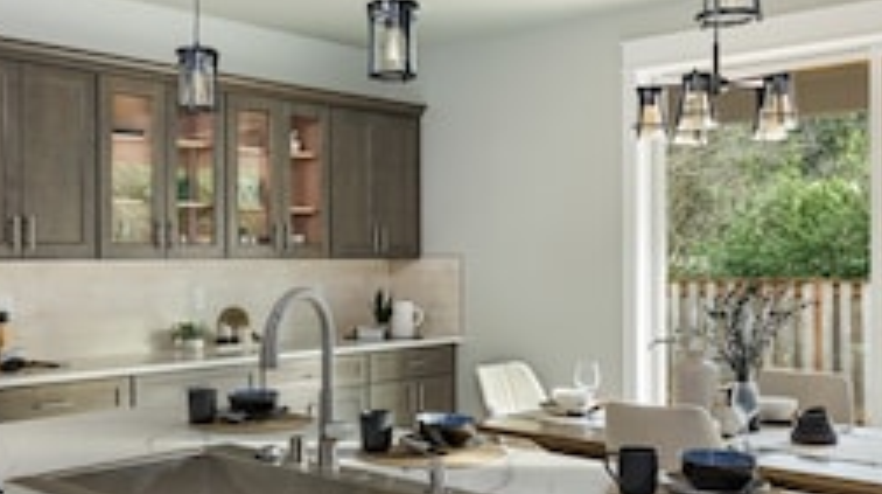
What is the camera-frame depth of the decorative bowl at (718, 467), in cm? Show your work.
Edge pixels: (680, 470), (756, 470)
True span parallel to the image plane ≈ 14.4 cm
Apparent span = 756 − 680 = 76 px
Focal length ≈ 1060 px
Distance from the camera = focal length × true span / apparent span = 1060 × 14.4 / 76 = 200.8 cm
